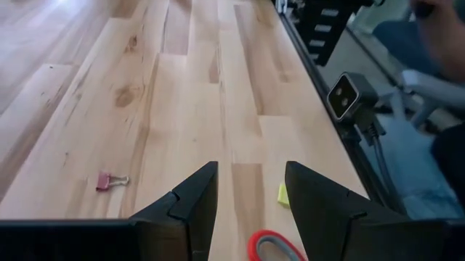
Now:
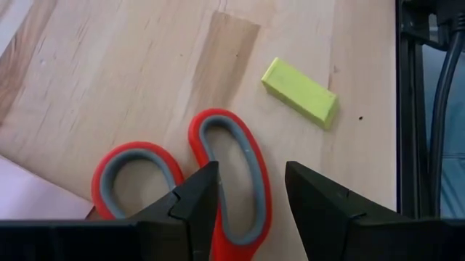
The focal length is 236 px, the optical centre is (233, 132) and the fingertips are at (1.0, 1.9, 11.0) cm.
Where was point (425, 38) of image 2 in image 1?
[358, 139]
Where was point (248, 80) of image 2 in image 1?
[268, 202]
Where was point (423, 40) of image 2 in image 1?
[358, 140]
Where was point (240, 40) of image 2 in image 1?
[254, 178]
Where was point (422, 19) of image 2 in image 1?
[351, 129]
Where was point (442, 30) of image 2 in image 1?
[365, 136]
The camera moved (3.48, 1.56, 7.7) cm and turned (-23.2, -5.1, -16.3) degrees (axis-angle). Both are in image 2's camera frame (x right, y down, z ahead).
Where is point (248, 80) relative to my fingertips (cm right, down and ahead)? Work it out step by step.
Same point in image 1: (268, 202)
Lens distortion: small
Without the rotation = (268, 202) rotated by (23.2, 5.1, 16.3) degrees = (281, 116)
Disparity in y = 116 - 80 = 36 px
Pixels from centre = 116 - 132 = -16 px
Depth = (focal length × move down - pixels from centre × move ahead) / disparity = (236 × 1.56 - (-16) × 7.7) / 36 = (368.16 - (-123.2)) / 36 = 491.36 / 36 = 13.6 cm
Right of the camera = (x - centre x) × depth / focal length = (248 - 233) × 13.6 / 236 = 0.9 cm
Down from the camera = (y - centre y) × depth / focal length = (80 - 132) × 13.6 / 236 = -3.0 cm
Offset = (right, down, depth) - fingertips = (0.9, -3.0, 13.6) - (1.0, 1.9, 11.0) = (-0.1, -4.9, 2.6) cm
Between the fingers? no
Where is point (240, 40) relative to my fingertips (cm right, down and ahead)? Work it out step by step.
Same point in image 1: (254, 178)
Lens distortion: small
Without the rotation = (254, 178) rotated by (23.2, 5.1, 16.3) degrees = (275, 90)
Disparity in y = 90 - 40 = 50 px
Pixels from centre = 90 - 132 = -42 px
Depth = (focal length × move down - pixels from centre × move ahead) / disparity = (236 × 1.56 - (-42) × 7.7) / 50 = (368.16 - (-323.4)) / 50 = 691.56 / 50 = 13.8 cm
Right of the camera = (x - centre x) × depth / focal length = (240 - 233) × 13.8 / 236 = 0.4 cm
Down from the camera = (y - centre y) × depth / focal length = (40 - 132) × 13.8 / 236 = -5.4 cm
Offset = (right, down, depth) - fingertips = (0.4, -5.4, 13.8) - (1.0, 1.9, 11.0) = (-0.6, -7.3, 2.8) cm
Between the fingers? no
